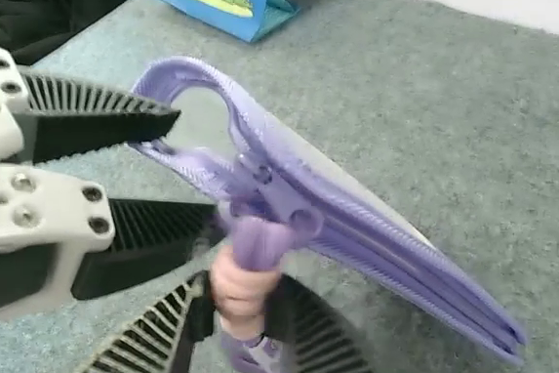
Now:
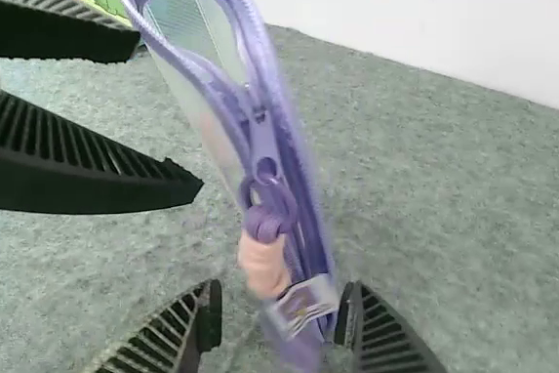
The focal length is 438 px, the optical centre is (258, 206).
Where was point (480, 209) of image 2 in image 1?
out of view
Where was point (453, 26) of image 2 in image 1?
out of view
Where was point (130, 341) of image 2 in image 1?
on the gripper
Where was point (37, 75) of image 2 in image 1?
hidden
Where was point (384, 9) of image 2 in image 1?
out of view
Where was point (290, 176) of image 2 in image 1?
moved
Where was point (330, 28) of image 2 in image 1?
[484, 0]
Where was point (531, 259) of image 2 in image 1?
out of view
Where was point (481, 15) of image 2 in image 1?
out of view
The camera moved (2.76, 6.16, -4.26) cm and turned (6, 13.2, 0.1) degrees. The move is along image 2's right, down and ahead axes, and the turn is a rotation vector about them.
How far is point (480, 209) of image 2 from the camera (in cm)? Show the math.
Match in image 1: out of view, so can't triangulate
Depth: about 35.8 cm
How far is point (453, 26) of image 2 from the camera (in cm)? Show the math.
Match in image 1: out of view, so can't triangulate
Depth: about 45.5 cm
